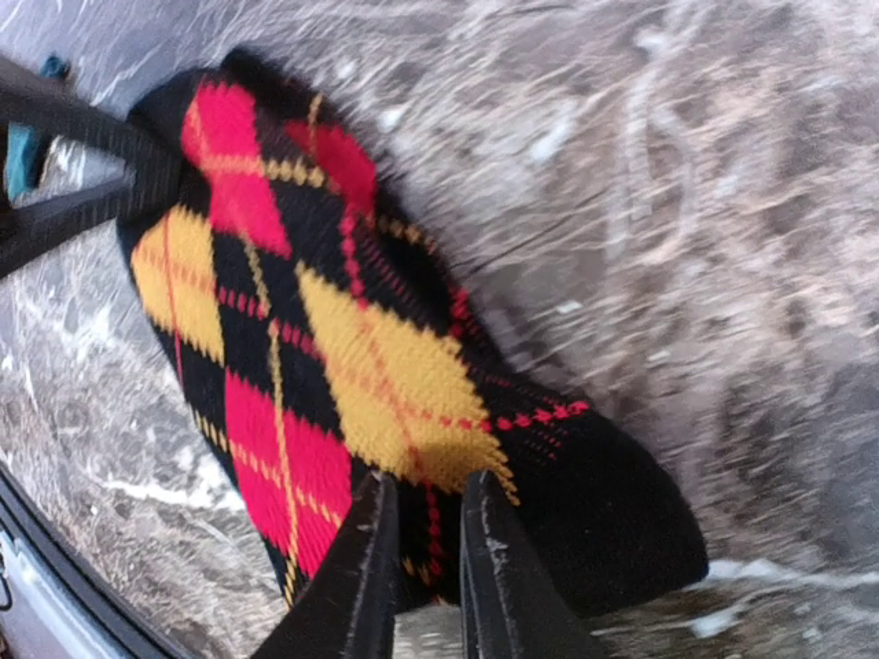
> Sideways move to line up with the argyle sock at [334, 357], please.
left by 2.0 centimetres
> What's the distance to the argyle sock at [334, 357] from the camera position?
approximately 9.3 centimetres
